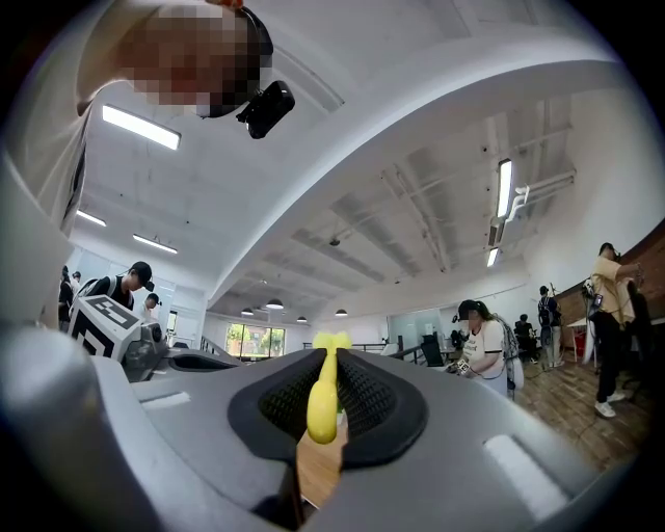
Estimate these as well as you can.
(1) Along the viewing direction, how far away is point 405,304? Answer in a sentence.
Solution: The camera is 5.57 meters from point 405,304.
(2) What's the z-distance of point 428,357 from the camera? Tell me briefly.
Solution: Somewhere near 2.40 meters.
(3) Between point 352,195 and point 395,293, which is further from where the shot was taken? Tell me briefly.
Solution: Looks like point 395,293.
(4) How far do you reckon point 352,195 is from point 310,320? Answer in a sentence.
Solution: They're about 7.15 meters apart.
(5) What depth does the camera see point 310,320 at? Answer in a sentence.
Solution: That's 8.31 meters.
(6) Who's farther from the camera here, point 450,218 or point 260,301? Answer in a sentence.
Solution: Point 260,301 is farther.
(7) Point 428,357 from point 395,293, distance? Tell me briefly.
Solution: Estimated: 3.69 meters.
